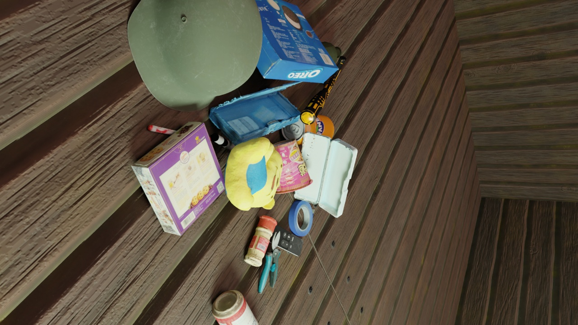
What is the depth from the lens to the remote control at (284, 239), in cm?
103.0
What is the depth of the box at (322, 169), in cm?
99.5
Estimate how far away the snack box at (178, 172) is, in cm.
72.5
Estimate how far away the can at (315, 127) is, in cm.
104.3
